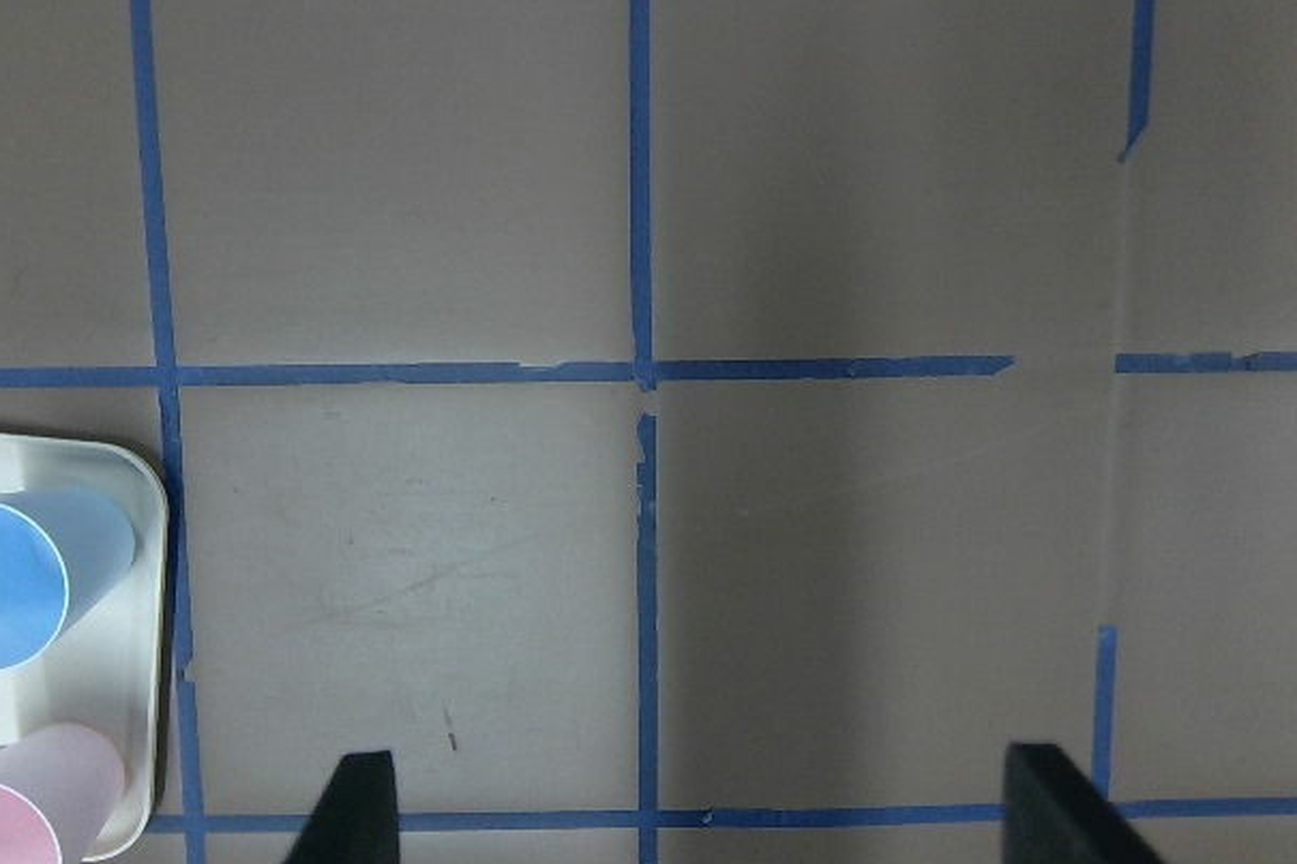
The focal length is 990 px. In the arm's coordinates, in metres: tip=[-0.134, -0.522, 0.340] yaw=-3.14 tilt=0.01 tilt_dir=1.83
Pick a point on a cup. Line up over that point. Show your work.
Cup: at (18, 562)
Spot straight below the gripper: (639, 443)
Gap right in the image ~ -0.306 m
Gap up in the image ~ -0.055 m
Image right, in the arm's axes = (cos(yaw), sin(yaw)) = (cos(-3.14), sin(-3.14)) = (-1.000, -0.002)
Image up, in the arm's axes = (-sin(yaw), cos(yaw)) = (0.002, -1.000)
Move = gap right * image right + gap up * image up = -0.306 * (-1.000, -0.002) + (-0.055) * (0.002, -1.000) = (0.306, 0.056) m
New position = tip + move = (-0.134, -0.522) + (0.306, 0.056) = (0.172, -0.466) m
Distance to move = sqrt(0.306**2 + 0.056**2) = 0.311 m
Lined up before the move (within 0.02 m)? 0.311 >= 0.02, so no
